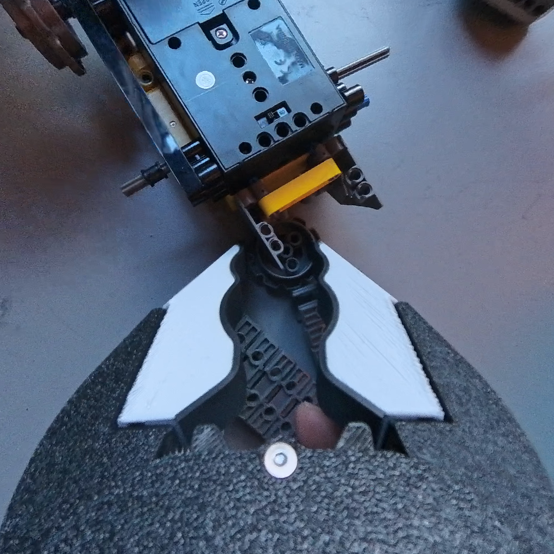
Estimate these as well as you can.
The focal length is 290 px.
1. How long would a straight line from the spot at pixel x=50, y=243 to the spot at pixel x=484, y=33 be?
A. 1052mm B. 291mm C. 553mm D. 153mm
B.
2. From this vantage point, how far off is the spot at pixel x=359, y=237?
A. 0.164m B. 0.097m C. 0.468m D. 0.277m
A.
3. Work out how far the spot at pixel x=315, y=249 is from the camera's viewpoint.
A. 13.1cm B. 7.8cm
A.
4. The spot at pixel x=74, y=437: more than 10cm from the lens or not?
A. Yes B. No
B.
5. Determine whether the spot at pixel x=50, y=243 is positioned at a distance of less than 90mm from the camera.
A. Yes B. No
B.
